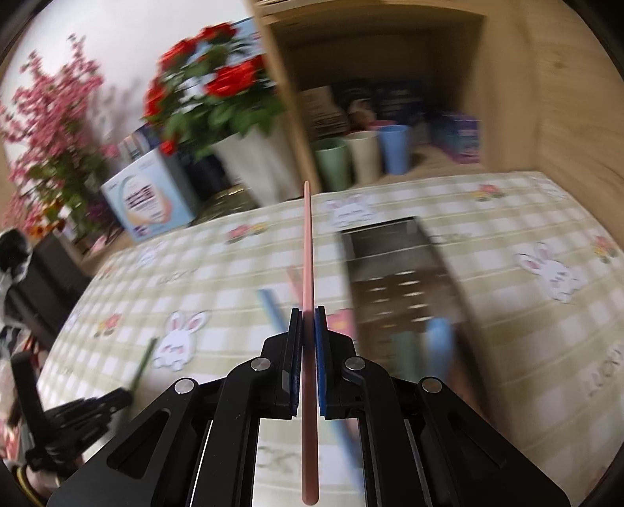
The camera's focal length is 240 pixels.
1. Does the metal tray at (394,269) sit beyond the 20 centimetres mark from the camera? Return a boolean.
True
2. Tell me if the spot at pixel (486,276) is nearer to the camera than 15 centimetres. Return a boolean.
False
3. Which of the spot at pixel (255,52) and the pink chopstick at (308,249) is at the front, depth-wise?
pink chopstick at (308,249)
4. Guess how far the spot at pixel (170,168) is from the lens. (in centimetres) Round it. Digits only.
54
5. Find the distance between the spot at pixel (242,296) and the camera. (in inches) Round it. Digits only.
12
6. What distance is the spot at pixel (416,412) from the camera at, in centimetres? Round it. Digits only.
6
